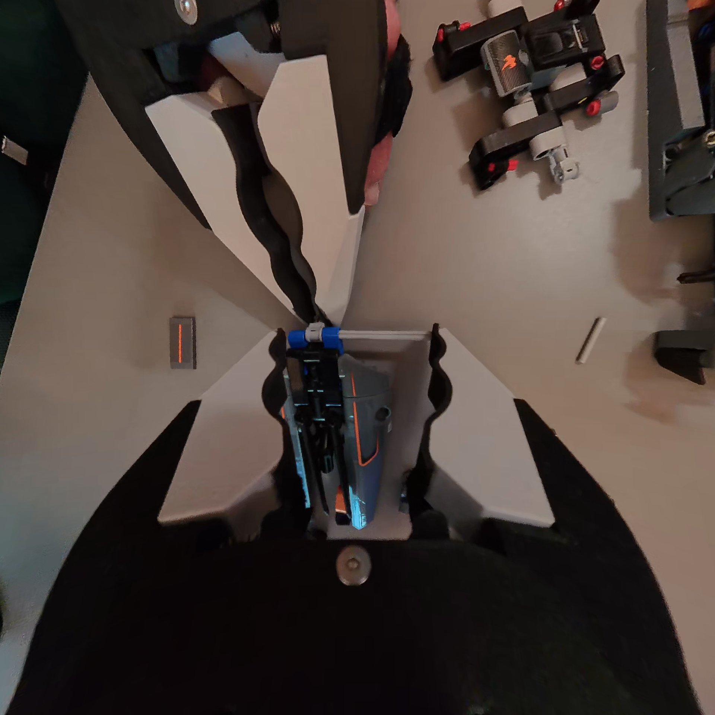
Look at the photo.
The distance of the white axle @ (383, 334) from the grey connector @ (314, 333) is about 3.2 cm.
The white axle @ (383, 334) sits 13.8 cm from the camera.
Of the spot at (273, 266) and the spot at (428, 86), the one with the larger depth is the spot at (428, 86).
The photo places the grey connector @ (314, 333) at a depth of 14.2 cm.
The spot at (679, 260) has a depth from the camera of 14.2 cm.
